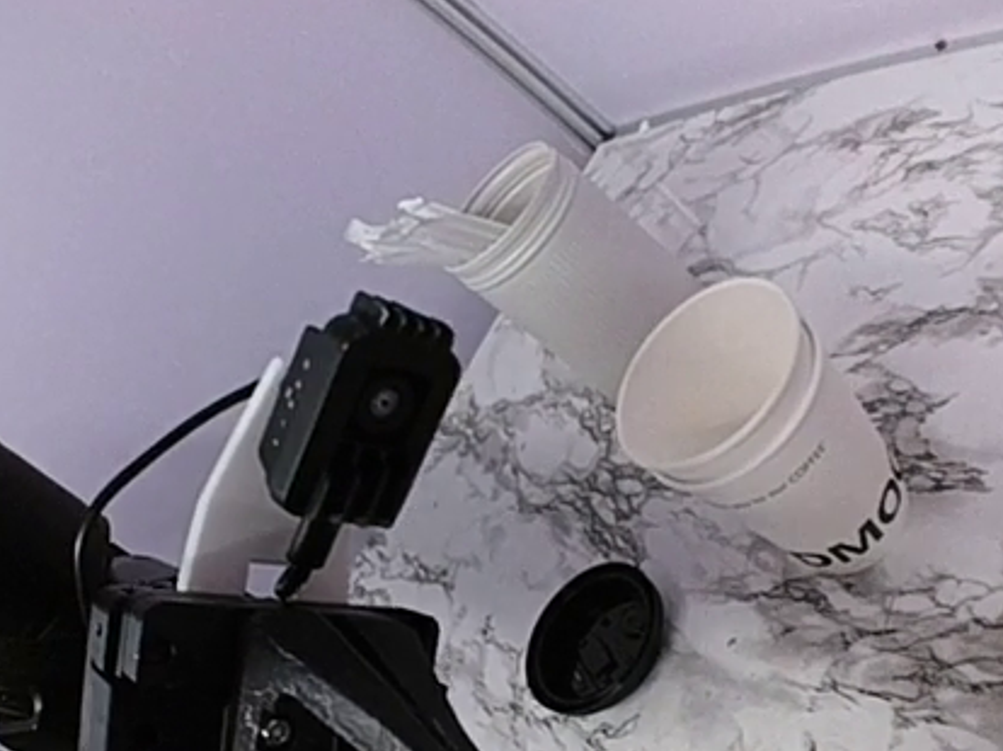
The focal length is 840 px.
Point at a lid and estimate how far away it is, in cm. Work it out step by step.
Position in the image: (594, 650)
Edges: (545, 703), (647, 580)
Apparent size = sqrt((647 - 545)^2 + (703 - 580)^2) = 160 px
Actual size ≈ 8.6 cm
Depth = focal length * actual size / apparent size = 840 * 8.6 / 160 = 45.1 cm
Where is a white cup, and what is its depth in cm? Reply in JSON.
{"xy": [744, 420], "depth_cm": 28.7}
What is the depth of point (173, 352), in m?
0.731
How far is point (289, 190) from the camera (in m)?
0.760
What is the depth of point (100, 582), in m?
0.238
